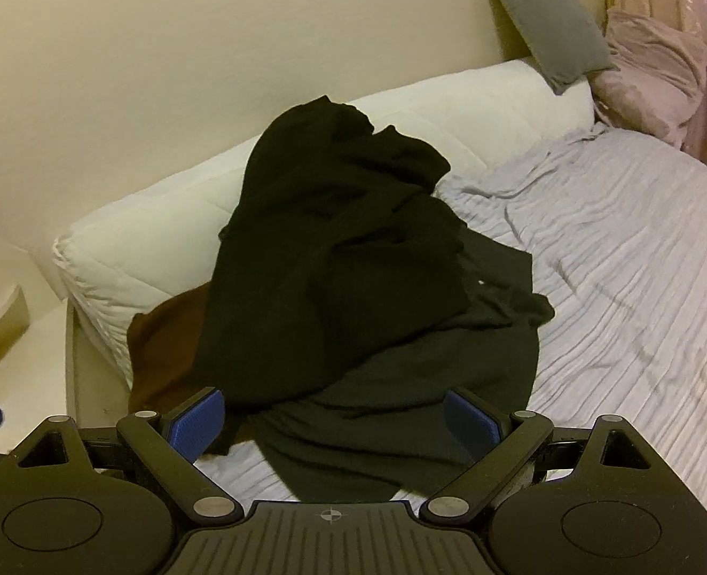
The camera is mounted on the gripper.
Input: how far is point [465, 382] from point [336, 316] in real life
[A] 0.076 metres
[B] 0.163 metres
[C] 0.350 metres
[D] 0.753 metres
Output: [B]
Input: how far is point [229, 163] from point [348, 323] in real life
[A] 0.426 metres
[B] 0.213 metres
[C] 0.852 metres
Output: [A]
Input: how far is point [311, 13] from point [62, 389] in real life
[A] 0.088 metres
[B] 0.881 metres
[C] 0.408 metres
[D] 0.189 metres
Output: [B]
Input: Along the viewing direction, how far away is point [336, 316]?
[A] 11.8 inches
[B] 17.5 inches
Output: [B]
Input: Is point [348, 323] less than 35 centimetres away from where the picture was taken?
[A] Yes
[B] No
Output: [B]
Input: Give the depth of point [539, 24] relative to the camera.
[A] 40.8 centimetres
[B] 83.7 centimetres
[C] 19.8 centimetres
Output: [B]
